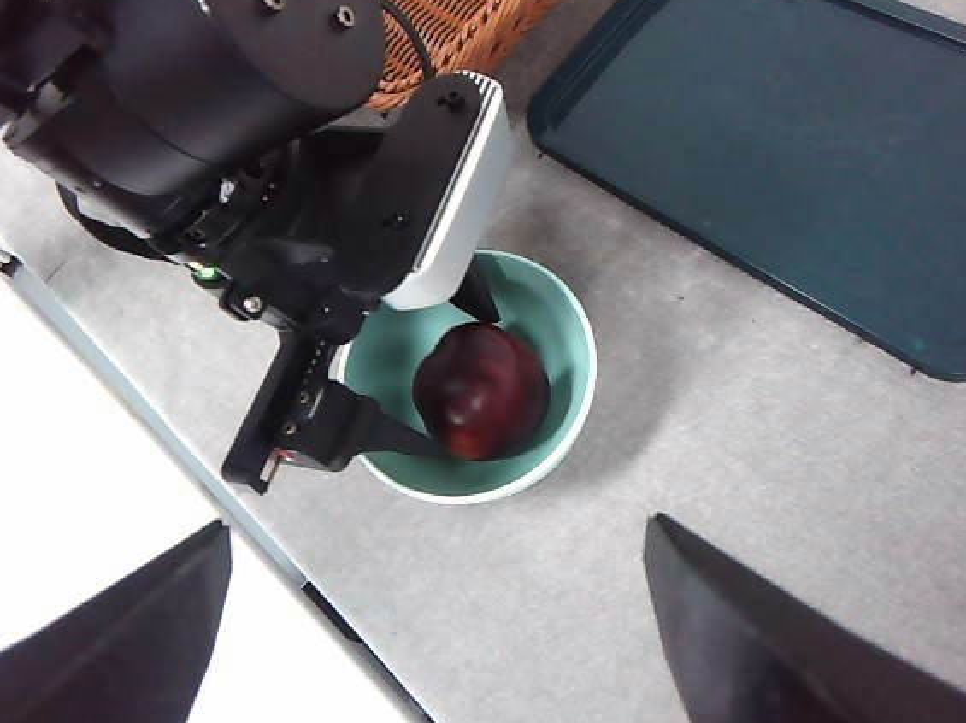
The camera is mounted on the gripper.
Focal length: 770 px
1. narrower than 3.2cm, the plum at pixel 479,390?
no
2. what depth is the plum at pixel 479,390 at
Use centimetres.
about 32.5cm
